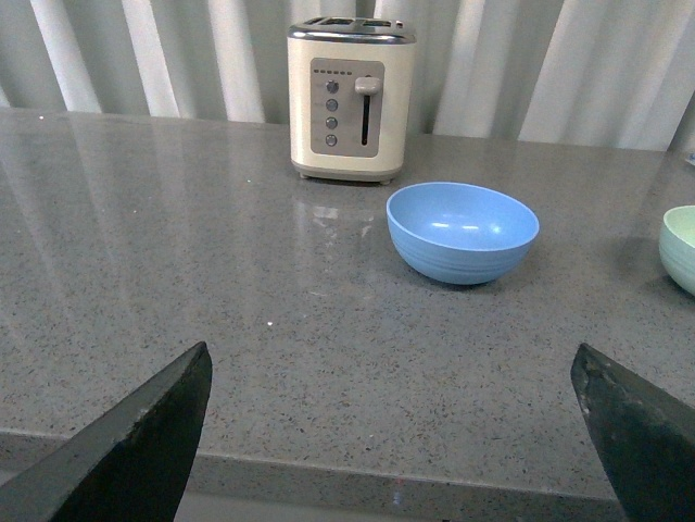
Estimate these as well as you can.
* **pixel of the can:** not found
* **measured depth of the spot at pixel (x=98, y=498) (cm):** 6.2
